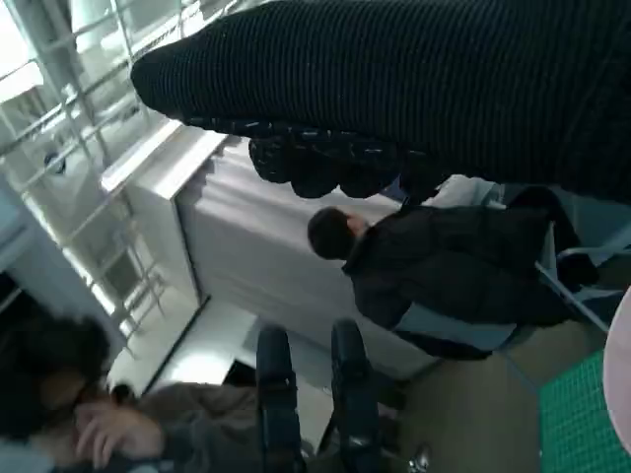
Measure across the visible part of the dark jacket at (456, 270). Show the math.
Actual size ≈ 32.1 cm
Edges: (456, 208), (457, 319)
Size in pixels = √((457 − 456)² + (319 − 208)²) = 111 px
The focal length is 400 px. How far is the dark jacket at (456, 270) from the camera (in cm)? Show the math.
Distance = focal length × actual size / size in pixels = 400 × 32.1 / 111 = 115.7 cm
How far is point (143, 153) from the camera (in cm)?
291.4
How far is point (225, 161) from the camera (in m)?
3.272
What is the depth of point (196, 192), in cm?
328.3
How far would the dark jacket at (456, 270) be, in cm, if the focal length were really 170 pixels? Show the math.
Distance = focal length × actual size / size in pixels = 170 × 32.1 / 111 = 49.2 cm
